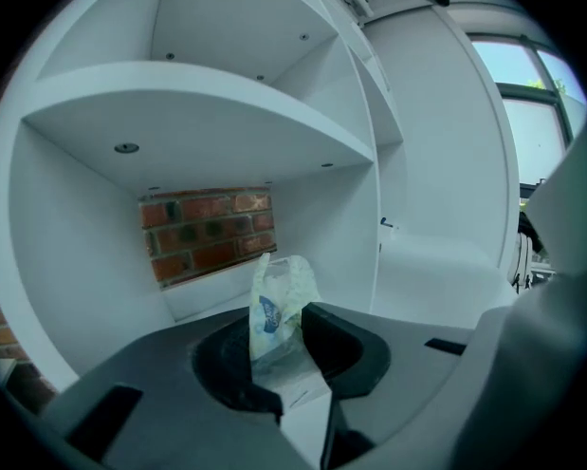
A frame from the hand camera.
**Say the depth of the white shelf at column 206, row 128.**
The white shelf at column 206, row 128 sits about 5.9 centimeters away.

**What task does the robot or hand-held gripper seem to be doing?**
Placing or picking up a packet at a shelf

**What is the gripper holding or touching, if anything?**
A pale, crinkly plastic packet

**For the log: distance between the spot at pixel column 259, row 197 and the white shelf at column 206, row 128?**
Around 35.5 centimeters, point to point.

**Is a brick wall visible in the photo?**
Yes, it is

